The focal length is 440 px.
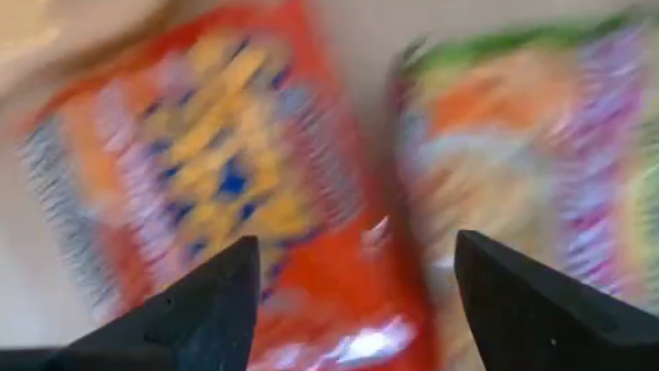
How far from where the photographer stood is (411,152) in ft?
0.462

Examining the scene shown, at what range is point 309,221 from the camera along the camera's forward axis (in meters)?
0.144

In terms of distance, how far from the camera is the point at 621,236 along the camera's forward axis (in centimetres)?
13.1

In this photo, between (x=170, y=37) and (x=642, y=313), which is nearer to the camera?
(x=642, y=313)

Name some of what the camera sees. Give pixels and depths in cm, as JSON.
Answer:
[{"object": "green-and-red printed plastic packet", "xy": [590, 195], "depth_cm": 13.3}, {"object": "red crinkled plastic noodle packet", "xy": [236, 195], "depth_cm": 14.4}]

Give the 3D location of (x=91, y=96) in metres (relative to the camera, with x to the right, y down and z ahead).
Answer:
(-0.080, -0.030, 0.147)

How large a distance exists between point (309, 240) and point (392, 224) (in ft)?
0.137

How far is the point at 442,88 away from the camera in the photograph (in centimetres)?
13.6

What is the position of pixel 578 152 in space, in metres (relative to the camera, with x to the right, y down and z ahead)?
(0.074, -0.010, 0.133)

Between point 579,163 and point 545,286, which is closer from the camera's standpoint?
point 545,286

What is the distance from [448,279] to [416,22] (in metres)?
0.093

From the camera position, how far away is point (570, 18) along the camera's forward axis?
15.9cm

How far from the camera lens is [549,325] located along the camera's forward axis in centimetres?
7.2

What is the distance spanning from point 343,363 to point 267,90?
9.6 centimetres

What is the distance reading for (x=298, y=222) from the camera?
14.4 cm

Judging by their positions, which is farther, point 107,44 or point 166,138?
point 107,44

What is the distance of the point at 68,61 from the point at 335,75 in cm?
10.9

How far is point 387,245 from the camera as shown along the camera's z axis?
14.7 cm
